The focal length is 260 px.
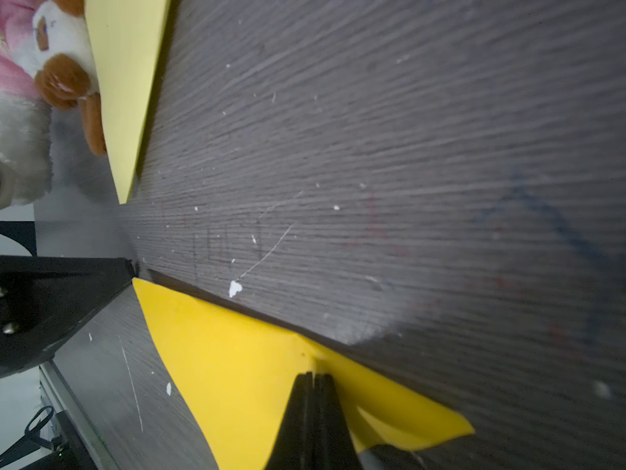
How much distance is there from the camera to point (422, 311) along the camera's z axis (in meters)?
0.075

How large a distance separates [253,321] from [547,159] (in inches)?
4.44

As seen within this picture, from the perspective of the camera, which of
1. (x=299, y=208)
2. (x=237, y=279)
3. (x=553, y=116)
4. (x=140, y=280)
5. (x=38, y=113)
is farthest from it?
(x=38, y=113)

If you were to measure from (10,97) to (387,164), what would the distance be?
41.8 centimetres

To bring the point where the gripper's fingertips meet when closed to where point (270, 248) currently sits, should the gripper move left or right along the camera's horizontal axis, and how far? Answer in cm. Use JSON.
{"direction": "left", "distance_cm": 2.1}

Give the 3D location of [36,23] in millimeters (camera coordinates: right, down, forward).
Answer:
(-206, -147, 201)

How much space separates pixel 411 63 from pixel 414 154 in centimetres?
2.4

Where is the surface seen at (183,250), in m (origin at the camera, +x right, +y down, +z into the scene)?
(-0.077, 0.009, 0.158)

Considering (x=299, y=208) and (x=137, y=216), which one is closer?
(x=299, y=208)

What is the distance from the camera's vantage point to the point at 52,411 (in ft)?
1.522

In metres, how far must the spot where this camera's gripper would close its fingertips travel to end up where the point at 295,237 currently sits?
0.052

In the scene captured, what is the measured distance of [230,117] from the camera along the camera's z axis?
0.123 metres

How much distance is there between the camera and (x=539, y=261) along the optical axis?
5.8 centimetres

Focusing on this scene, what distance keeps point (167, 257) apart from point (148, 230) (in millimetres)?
30

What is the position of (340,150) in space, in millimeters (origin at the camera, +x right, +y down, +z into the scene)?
(9, -27, 88)

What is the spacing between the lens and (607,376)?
0.172ft

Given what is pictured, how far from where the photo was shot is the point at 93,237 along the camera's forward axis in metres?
0.276

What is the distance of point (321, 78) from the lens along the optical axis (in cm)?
9.2

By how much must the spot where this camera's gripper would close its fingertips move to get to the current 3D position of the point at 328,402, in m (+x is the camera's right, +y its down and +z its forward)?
(0.001, -0.005, -0.017)

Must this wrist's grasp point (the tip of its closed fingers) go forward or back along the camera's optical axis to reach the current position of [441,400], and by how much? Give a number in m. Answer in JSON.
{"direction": "back", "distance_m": 0.022}

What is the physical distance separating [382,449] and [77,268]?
0.676ft

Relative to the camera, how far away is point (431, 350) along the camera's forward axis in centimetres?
7.4

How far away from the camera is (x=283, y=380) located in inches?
4.21

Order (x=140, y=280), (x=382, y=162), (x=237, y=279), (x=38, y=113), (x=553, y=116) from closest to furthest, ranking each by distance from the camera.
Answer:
1. (x=553, y=116)
2. (x=382, y=162)
3. (x=237, y=279)
4. (x=140, y=280)
5. (x=38, y=113)

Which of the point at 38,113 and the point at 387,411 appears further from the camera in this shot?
the point at 38,113

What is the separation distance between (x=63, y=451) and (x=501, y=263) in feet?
1.810

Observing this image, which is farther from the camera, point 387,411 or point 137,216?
point 137,216
